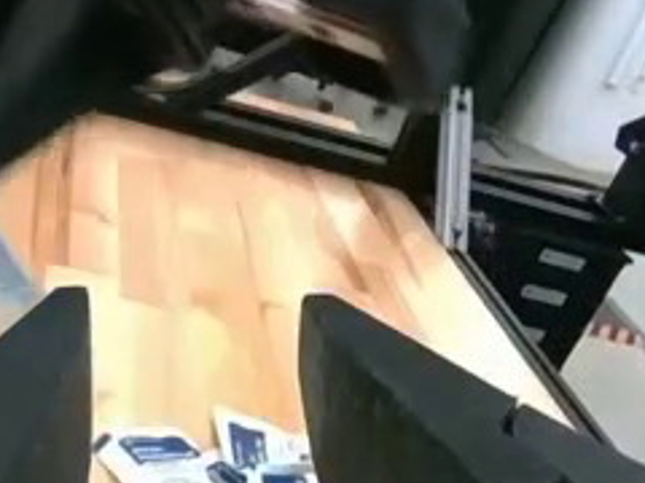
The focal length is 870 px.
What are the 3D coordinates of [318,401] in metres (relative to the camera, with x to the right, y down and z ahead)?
(-0.001, 0.018, 0.101)

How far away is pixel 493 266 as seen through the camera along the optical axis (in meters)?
0.907

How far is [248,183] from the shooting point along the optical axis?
73.6 centimetres

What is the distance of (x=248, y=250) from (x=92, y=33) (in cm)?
42.6

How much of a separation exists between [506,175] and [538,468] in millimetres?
887

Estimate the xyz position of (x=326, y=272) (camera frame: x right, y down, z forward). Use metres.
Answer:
(0.000, 0.021, 0.638)

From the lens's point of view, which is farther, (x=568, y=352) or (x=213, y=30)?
(x=568, y=352)

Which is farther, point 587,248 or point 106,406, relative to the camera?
point 587,248

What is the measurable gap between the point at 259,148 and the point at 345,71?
0.631m

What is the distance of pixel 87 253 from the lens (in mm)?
530

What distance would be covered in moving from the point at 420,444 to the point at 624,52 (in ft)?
13.594

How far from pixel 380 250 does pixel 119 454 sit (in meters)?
0.364

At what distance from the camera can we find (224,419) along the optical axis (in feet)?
1.426

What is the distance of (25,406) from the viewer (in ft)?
0.235

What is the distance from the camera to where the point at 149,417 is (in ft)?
1.375

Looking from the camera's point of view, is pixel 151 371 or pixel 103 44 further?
pixel 151 371

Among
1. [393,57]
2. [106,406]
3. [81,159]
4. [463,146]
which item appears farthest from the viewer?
[463,146]

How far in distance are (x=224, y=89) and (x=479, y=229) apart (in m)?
0.282

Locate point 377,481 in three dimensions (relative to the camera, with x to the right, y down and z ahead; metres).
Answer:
(0.005, 0.023, 0.087)

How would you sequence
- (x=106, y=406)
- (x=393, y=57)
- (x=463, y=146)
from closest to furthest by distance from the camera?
(x=393, y=57), (x=106, y=406), (x=463, y=146)

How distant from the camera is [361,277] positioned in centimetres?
65.1

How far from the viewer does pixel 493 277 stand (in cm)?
91.2

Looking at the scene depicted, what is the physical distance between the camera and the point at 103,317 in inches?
18.79
